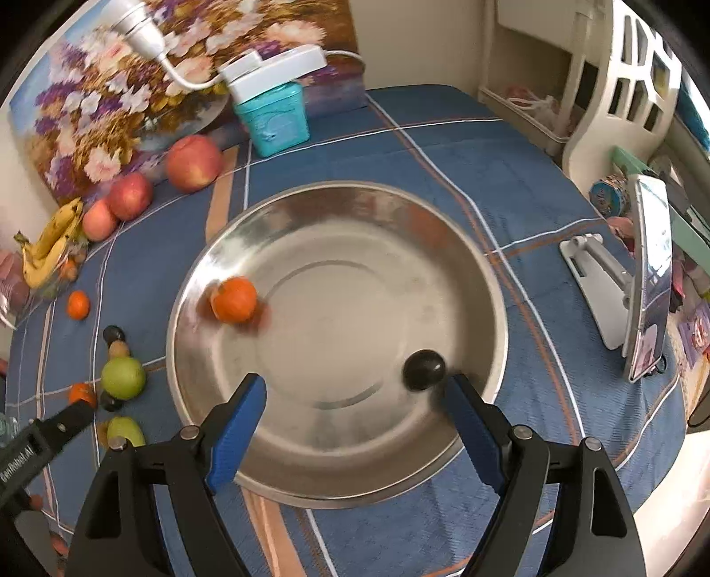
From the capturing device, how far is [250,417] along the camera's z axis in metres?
0.09

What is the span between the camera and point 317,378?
0.573 ft

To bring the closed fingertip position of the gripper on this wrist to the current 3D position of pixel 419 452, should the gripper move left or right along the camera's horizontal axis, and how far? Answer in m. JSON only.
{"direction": "right", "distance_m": 0.035}

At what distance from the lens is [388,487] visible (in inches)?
4.44

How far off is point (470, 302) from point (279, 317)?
13.6 centimetres

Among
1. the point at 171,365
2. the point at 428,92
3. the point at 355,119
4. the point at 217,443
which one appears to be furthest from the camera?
the point at 428,92

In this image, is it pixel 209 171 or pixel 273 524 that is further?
pixel 209 171

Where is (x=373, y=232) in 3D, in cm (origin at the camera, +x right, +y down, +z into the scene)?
(1.6, -5.8, 21.3)

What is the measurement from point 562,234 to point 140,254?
46.0 centimetres

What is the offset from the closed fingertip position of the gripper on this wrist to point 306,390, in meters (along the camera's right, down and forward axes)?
(-0.032, 0.020, 0.042)

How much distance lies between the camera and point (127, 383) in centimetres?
15.9

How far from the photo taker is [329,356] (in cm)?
18.0

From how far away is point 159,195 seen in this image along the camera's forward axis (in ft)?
1.00

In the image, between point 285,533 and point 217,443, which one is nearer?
point 217,443

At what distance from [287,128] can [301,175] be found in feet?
0.27

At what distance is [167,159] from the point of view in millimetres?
243

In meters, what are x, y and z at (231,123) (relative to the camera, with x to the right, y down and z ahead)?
(-0.176, -0.262, 0.299)

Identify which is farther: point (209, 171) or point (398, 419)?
point (209, 171)

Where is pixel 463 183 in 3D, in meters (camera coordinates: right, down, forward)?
(0.109, -0.121, 0.235)

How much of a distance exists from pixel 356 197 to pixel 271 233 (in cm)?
7.7

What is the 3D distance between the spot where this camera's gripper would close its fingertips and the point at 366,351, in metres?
0.05

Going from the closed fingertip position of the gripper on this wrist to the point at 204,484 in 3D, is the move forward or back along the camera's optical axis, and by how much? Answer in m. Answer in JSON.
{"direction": "back", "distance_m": 0.079}

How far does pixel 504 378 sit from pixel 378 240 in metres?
0.14

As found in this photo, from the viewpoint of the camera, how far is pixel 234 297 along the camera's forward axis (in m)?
0.18

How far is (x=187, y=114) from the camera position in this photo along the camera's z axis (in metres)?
0.26

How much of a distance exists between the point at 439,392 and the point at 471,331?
0.142 feet

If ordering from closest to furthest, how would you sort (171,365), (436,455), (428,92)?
(436,455), (171,365), (428,92)
